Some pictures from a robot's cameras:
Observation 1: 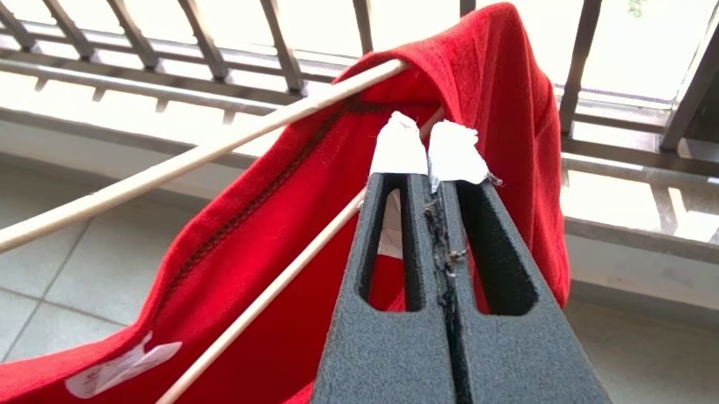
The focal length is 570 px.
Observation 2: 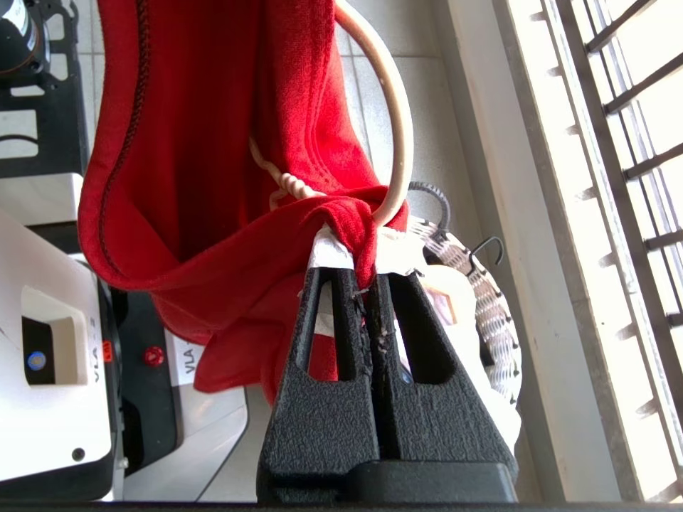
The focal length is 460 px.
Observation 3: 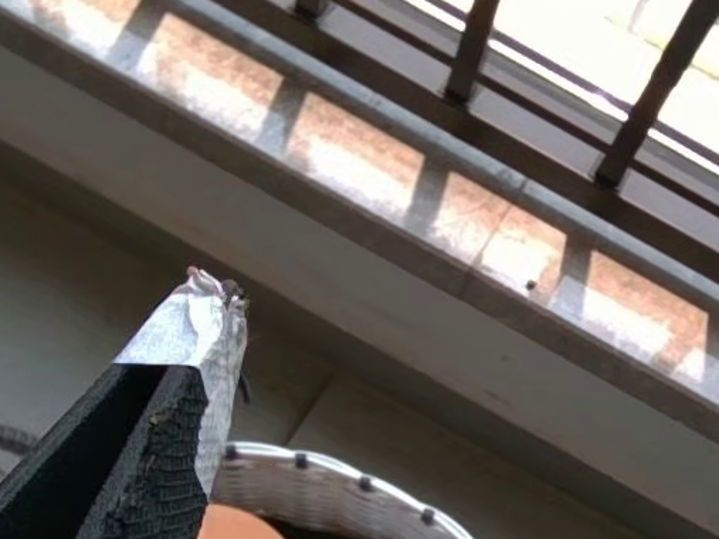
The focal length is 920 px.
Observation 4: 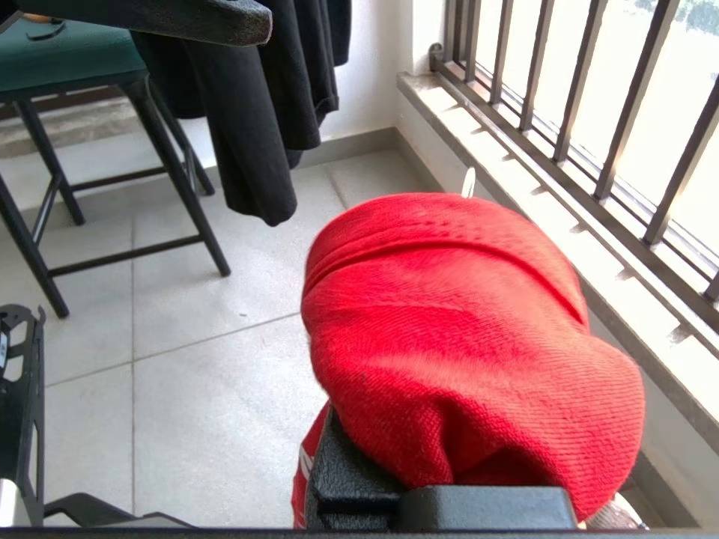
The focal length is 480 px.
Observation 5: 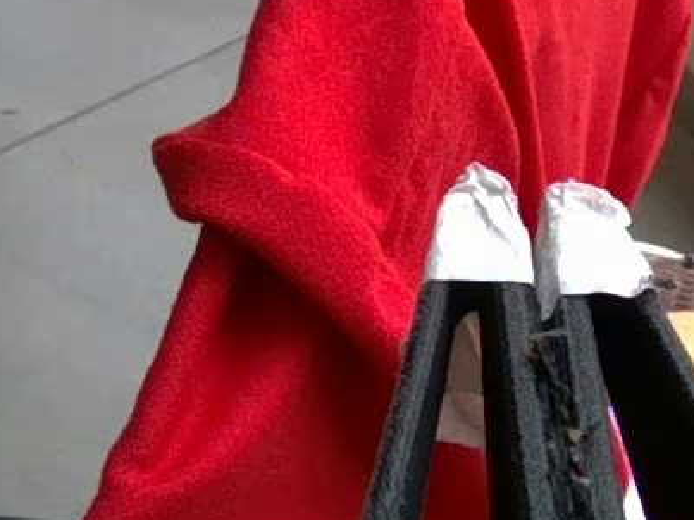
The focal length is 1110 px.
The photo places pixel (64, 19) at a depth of 131.0 cm.
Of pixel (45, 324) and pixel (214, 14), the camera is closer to pixel (45, 324).
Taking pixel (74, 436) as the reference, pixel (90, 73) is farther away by 21.0 cm.
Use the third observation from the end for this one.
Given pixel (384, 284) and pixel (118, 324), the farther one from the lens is pixel (118, 324).
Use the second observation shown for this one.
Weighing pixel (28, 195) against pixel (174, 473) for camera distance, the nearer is pixel (28, 195).
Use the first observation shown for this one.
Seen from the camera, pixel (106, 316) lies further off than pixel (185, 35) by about 18.8 cm.
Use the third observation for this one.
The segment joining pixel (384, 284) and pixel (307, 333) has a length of 16.6 cm.
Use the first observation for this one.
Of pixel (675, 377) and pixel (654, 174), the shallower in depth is pixel (654, 174).
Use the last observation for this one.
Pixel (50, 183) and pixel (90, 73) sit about 14.6 cm from each other.
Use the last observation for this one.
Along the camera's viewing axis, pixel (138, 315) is 111.6 cm out.
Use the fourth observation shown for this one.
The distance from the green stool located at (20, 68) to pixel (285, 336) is 71.7 cm.
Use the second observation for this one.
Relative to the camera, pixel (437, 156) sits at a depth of 116.4 cm.
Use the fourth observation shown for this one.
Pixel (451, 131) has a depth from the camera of 117.4 cm.
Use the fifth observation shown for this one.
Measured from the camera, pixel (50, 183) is 120.1 cm away.
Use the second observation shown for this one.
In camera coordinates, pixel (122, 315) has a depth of 66.4 cm.
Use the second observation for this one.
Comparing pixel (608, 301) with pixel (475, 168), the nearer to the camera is pixel (608, 301).
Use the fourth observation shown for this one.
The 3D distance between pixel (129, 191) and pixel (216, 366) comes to 76.5 cm.
